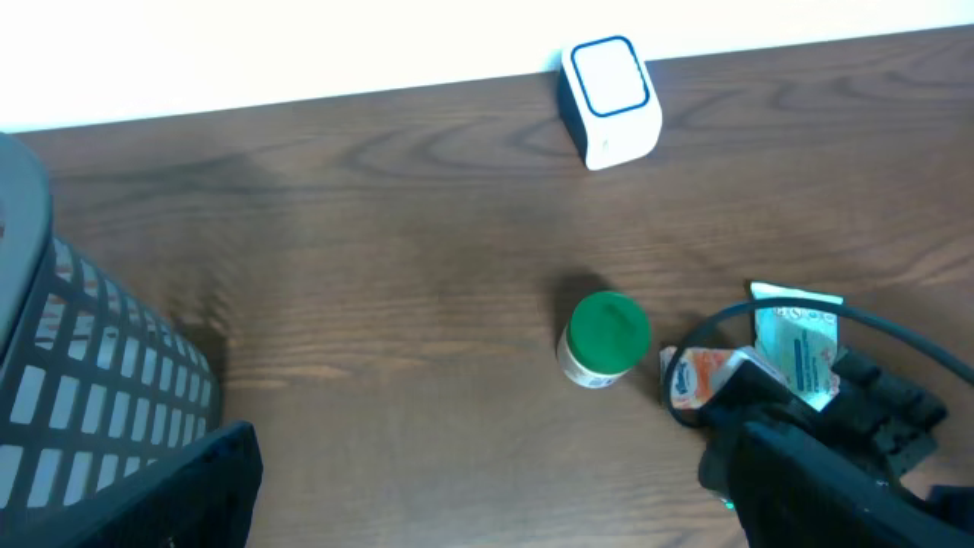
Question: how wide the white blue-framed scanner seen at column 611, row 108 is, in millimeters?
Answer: 101 mm

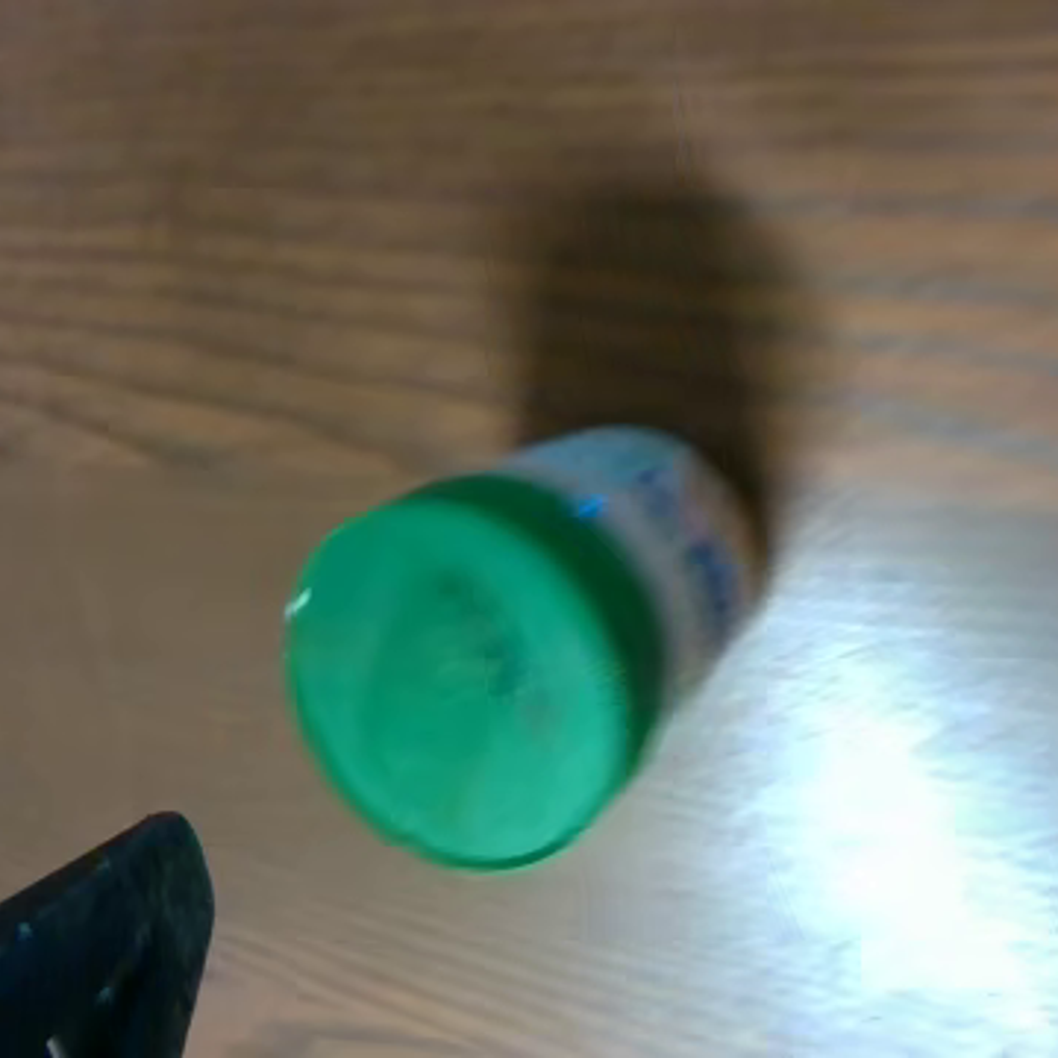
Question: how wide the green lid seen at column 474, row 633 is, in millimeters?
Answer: 64 mm

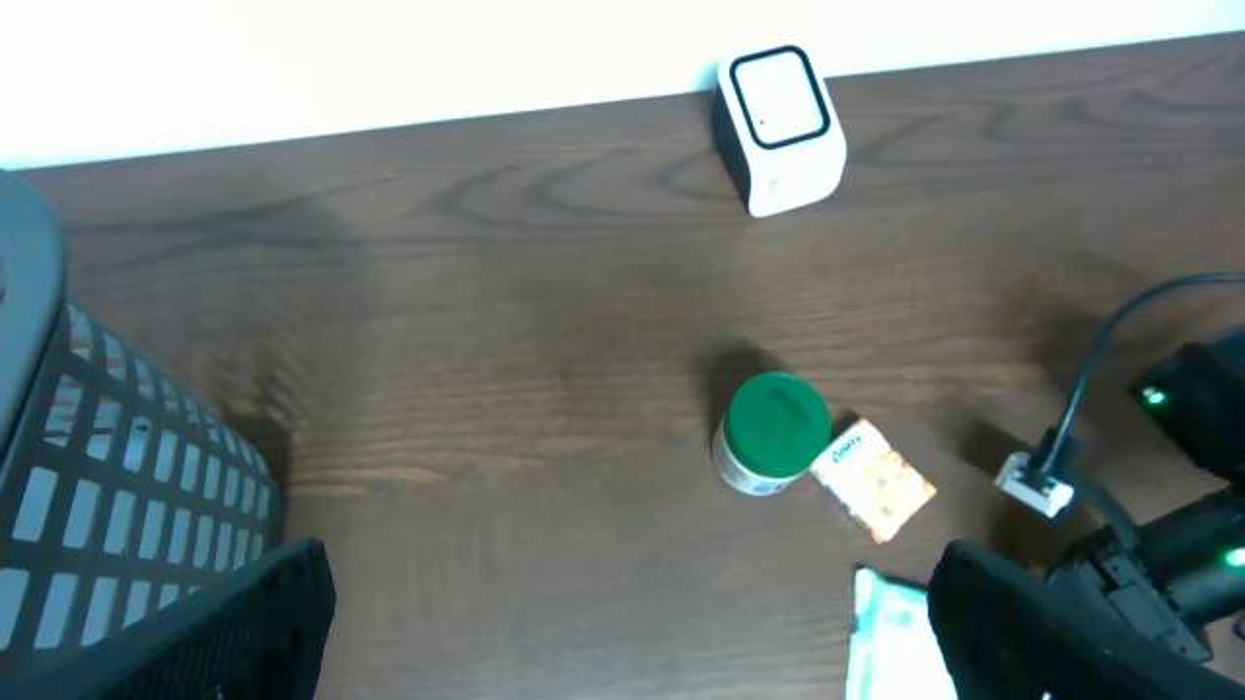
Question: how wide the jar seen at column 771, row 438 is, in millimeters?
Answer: 63 mm

